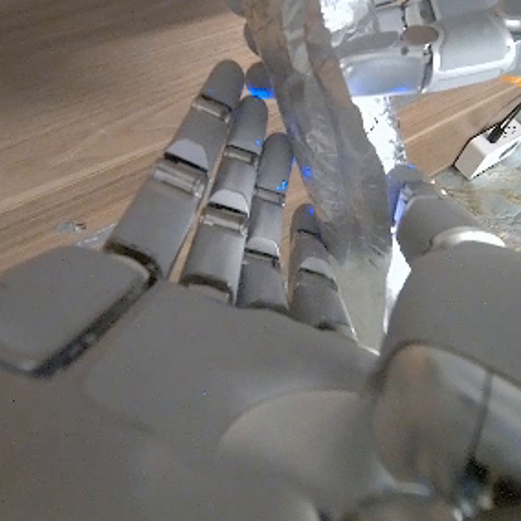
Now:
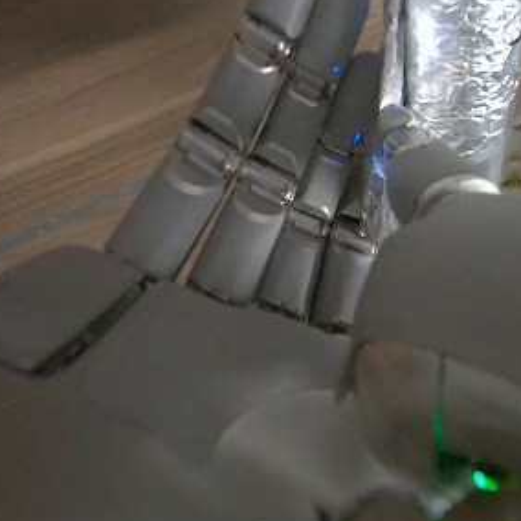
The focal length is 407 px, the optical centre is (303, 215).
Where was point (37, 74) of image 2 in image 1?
out of view
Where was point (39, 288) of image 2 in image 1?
on the gripper
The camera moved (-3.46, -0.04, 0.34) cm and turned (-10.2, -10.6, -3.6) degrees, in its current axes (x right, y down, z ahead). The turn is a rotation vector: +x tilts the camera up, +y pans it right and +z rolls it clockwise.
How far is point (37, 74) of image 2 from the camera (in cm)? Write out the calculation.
Match in image 1: out of view, so can't triangulate
Estimated depth ~ 24.2 cm
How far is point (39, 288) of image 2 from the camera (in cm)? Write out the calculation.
Match in image 1: it moves with the camera, so can't triangulate
Estimated depth ~ 6.8 cm
